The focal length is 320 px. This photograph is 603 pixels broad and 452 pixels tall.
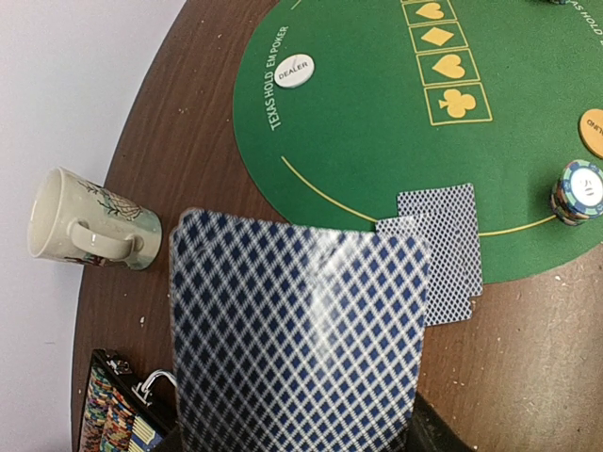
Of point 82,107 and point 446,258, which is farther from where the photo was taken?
point 82,107

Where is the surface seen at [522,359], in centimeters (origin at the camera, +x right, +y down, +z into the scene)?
(15.6, 9.2, 18.6)

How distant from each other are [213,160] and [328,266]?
0.993ft

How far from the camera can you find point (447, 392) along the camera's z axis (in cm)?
20.2

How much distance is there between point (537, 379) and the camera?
0.177m

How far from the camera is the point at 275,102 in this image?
0.319 meters

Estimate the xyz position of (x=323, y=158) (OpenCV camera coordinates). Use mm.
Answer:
(12, -69, 281)

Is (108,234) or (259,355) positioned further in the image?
(108,234)

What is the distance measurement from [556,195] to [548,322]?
0.309 feet

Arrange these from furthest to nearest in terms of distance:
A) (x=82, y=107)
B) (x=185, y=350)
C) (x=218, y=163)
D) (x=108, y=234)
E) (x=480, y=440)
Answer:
(x=82, y=107)
(x=218, y=163)
(x=108, y=234)
(x=480, y=440)
(x=185, y=350)

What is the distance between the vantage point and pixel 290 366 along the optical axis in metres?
0.066

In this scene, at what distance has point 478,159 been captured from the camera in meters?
0.228

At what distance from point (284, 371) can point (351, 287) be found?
0.024m

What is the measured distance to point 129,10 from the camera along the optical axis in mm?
400

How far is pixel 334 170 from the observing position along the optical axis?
275 millimetres

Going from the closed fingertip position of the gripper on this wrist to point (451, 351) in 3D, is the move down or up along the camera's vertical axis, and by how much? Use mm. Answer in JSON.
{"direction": "down", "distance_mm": 34}

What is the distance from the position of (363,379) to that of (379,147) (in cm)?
22.9

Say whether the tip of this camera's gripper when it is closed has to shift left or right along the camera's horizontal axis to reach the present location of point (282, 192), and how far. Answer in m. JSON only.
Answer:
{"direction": "left", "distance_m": 0.027}

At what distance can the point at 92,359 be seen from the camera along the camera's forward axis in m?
0.303

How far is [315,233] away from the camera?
0.069 metres

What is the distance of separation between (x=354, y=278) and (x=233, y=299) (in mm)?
27

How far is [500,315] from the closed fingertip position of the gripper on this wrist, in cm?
17.5

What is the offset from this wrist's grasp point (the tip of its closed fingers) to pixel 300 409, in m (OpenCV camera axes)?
(-0.003, -0.012, -0.028)

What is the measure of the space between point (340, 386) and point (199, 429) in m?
0.035

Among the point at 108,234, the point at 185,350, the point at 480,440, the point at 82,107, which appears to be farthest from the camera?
the point at 82,107

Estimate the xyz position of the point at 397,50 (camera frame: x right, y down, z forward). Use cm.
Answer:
(8.8, -18.9, 27.9)

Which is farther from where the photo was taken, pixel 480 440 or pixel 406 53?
pixel 406 53
